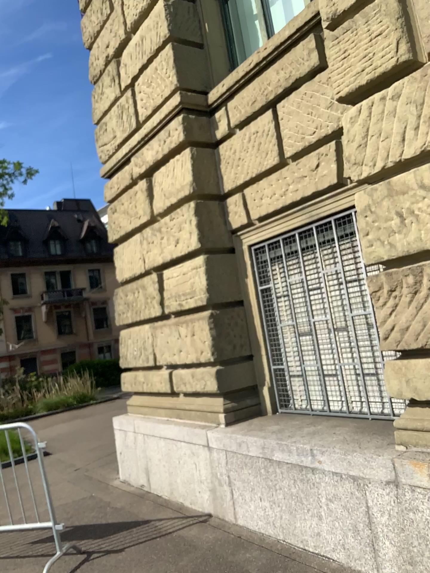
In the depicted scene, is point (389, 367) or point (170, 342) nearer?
point (389, 367)

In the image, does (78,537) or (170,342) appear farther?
(170,342)

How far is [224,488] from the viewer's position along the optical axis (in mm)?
3818

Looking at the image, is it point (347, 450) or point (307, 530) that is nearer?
point (347, 450)

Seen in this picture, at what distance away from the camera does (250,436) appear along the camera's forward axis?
363 cm

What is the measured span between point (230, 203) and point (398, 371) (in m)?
2.26

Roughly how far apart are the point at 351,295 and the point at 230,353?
1223mm

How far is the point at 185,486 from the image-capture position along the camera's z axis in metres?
4.18

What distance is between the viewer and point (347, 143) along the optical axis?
2910 millimetres

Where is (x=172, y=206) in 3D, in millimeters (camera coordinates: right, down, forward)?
(-397, -712, 4617)

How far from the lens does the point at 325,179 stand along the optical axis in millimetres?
3445

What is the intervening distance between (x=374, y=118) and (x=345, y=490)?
7.11 feet

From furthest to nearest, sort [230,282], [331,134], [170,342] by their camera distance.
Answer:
[170,342] → [230,282] → [331,134]

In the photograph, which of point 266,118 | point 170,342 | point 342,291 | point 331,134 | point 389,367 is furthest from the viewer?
point 170,342

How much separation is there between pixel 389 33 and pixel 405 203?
0.94 metres

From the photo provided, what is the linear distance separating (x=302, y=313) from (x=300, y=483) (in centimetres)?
141

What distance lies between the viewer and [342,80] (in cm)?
290

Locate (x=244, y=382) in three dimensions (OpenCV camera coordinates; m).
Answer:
(0.27, 0.92, 4.32)

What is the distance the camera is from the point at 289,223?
384cm

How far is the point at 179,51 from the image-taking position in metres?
4.58

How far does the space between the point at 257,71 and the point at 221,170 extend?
34.5 inches

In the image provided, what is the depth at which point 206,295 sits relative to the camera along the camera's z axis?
4.32m

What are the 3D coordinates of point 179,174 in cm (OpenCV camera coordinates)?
(-33, -99, 453)
